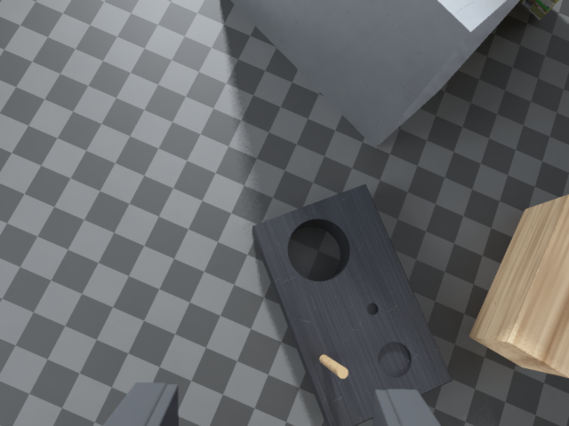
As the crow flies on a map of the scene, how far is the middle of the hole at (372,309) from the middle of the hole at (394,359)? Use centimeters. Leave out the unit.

2.5

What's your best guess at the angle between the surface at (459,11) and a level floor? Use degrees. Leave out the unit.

0

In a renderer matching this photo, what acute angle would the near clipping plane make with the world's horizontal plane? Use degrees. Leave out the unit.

13

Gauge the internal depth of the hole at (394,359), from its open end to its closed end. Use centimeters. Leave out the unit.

0.3

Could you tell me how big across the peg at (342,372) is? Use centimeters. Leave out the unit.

0.4

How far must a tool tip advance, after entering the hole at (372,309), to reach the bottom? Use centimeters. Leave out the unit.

0.4

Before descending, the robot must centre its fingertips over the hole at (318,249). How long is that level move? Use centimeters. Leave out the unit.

5.7

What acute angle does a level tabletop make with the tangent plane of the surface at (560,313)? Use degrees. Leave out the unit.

0

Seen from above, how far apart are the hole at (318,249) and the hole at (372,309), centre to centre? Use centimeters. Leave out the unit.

3.8

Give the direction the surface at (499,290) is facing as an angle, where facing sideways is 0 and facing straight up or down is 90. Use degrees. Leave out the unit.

0

